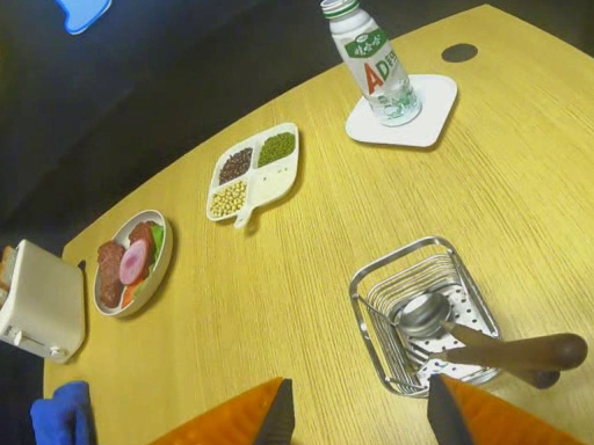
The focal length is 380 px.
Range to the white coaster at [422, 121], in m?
0.409 m
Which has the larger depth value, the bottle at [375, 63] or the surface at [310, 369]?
the bottle at [375, 63]
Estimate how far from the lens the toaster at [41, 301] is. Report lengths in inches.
19.6 in
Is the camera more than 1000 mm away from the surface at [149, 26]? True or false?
false
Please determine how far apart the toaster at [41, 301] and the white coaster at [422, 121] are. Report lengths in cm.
62.8 cm
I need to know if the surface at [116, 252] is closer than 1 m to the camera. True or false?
true
